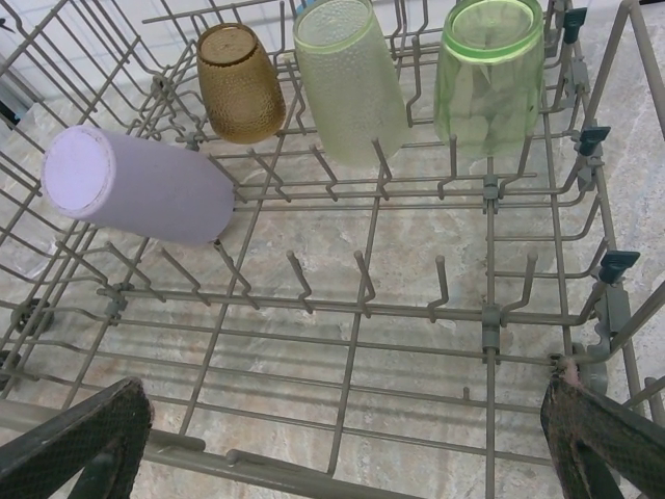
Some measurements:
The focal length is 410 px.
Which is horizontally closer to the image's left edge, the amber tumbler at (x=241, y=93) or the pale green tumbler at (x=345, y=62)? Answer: The amber tumbler
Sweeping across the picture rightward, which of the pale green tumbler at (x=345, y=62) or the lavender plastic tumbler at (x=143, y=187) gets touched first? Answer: The lavender plastic tumbler
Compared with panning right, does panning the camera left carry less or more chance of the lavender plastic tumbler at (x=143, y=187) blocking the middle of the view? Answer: More
